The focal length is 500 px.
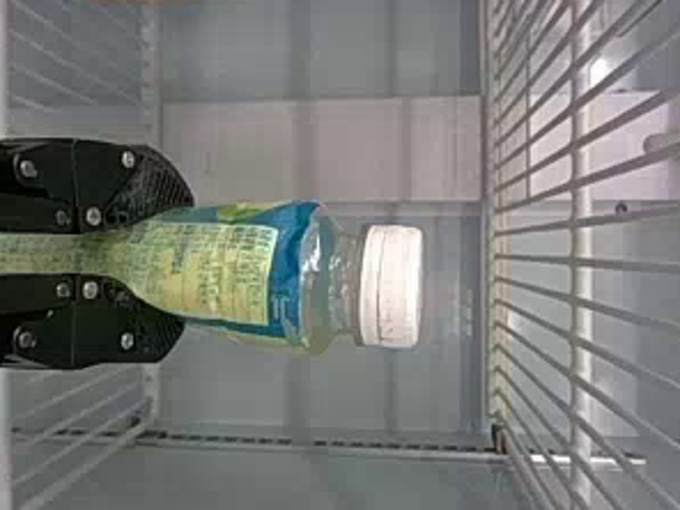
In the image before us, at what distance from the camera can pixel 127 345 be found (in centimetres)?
16.1

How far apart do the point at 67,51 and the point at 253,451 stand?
1.173ft

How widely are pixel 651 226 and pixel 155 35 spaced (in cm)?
43.4

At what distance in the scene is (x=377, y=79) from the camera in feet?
1.344

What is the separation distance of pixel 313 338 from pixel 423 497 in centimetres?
20.5

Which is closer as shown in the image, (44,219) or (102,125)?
(44,219)

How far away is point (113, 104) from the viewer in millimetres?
418

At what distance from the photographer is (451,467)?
35.5cm

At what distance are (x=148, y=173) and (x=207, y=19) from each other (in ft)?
1.018

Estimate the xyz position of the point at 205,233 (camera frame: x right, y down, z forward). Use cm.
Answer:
(-4.2, -0.7, 15.6)

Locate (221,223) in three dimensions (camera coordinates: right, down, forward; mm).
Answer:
(-37, -10, 158)

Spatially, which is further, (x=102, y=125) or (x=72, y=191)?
(x=102, y=125)

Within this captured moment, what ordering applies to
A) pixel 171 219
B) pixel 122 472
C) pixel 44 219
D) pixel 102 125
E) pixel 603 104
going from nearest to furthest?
pixel 44 219 < pixel 171 219 < pixel 122 472 < pixel 603 104 < pixel 102 125

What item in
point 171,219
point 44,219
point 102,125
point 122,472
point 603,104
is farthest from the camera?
point 102,125

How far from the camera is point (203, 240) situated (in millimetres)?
155

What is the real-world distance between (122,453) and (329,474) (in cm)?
15.9

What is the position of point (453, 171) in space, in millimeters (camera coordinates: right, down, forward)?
(90, -66, 393)

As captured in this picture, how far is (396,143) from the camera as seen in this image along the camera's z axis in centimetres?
39.7

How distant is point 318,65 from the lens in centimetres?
41.4

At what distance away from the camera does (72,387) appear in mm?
422

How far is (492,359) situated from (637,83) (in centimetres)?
24.7

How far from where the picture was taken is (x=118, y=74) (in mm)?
416
